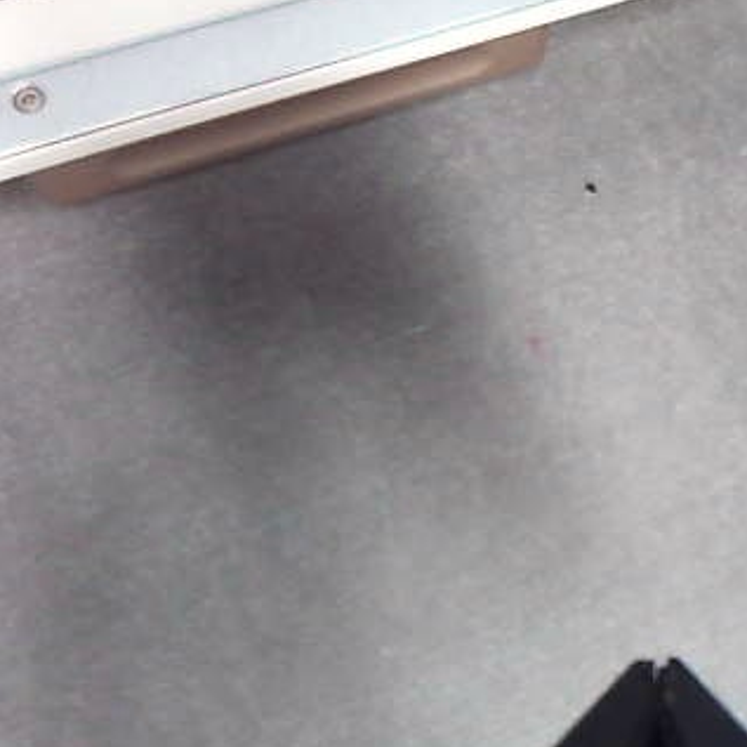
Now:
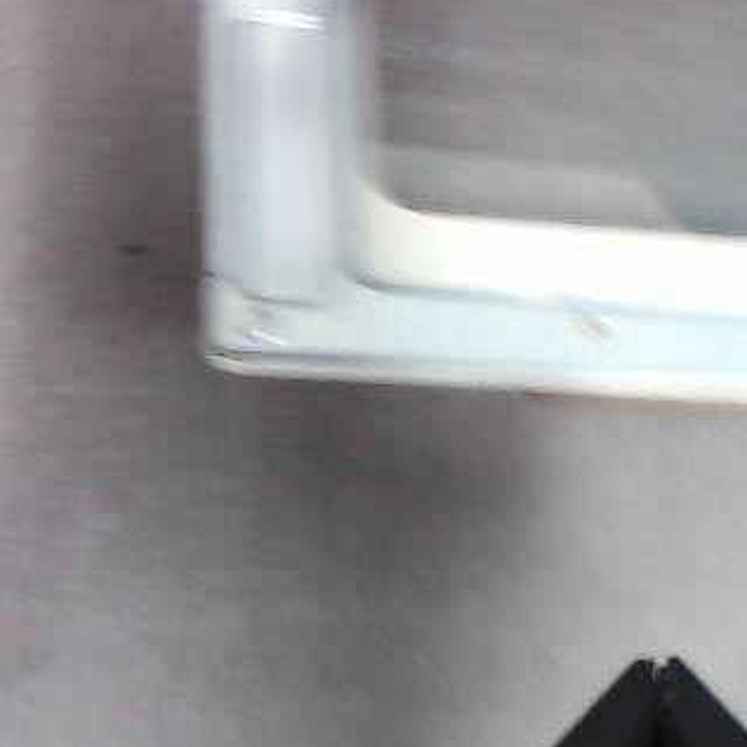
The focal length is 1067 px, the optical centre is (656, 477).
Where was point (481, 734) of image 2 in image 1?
[137, 546]
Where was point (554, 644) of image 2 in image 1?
[185, 438]
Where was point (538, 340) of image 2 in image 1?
out of view
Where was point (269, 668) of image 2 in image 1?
out of view
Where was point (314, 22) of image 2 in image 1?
out of view
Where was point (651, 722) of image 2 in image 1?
on the gripper
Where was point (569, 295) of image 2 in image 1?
out of view
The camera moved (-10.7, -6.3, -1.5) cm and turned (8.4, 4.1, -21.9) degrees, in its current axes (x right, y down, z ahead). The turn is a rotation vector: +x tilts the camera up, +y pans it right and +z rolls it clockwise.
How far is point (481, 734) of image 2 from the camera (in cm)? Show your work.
Same point in image 1: (137, 546)
Lens distortion: small
Without the rotation = (137, 546) rotated by (-8.4, -4.1, 21.9) degrees = (19, 483)
Parallax in x = 19 - 481 = -462 px
Pixels from centre = 19 - 656 = -637 px
Depth = (focal length × move right - pixels from centre × move ahead) / parallax = (1067 × (-10.7) - (-637) × (-1.5)) / (-462) = (-11416.9 - 955.5) / (-462) = -12372.4 / (-462) = 26.8 cm
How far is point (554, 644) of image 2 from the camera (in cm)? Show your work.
Same point in image 1: (185, 438)
Lens distortion: small
Without the rotation = (185, 438) rotated by (-8.4, -4.1, 21.9) degrees = (117, 399)
Parallax in x = 117 - 554 = -437 px
Pixels from centre = 117 - 656 = -539 px
Depth = (focal length × move right - pixels from centre × move ahead) / parallax = (1067 × (-10.7) - (-539) × (-1.5)) / (-437) = (-11416.9 - 808.5) / (-437) = -12225.4 / (-437) = 28.0 cm
